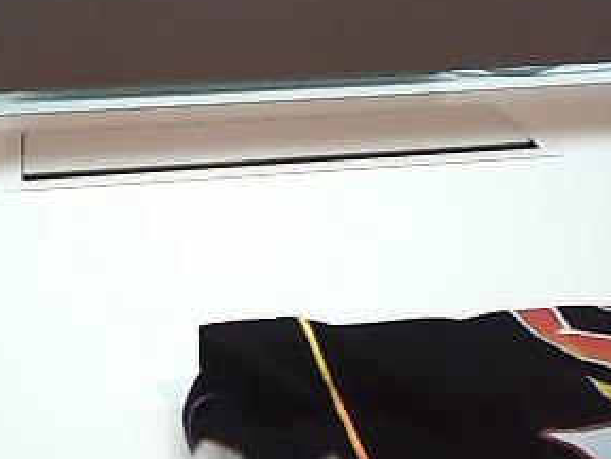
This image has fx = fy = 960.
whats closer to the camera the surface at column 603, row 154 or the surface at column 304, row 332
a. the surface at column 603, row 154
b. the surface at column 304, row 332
b
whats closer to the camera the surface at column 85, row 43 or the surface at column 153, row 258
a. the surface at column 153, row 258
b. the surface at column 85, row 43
a
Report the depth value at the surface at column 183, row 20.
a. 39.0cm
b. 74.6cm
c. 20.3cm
b
